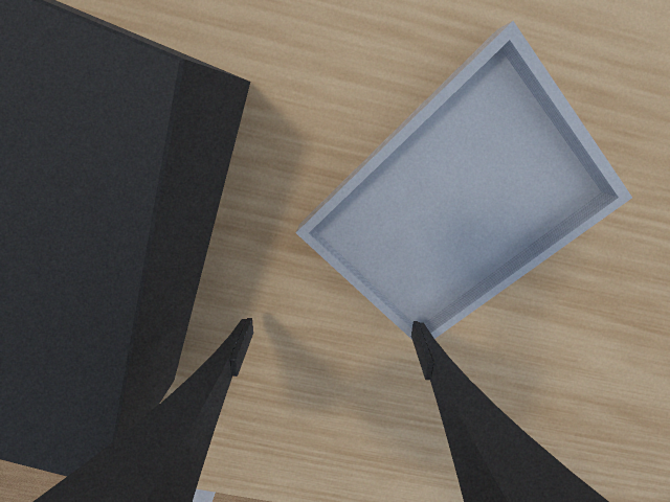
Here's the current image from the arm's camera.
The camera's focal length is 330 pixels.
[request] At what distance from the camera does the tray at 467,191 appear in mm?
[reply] 146 mm.
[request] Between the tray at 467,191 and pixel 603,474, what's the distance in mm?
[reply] 222 mm.
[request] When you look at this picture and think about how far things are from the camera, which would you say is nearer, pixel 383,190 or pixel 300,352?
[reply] Pixel 383,190.
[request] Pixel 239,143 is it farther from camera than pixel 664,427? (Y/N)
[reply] N.
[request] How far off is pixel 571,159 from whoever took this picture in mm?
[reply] 139 mm.
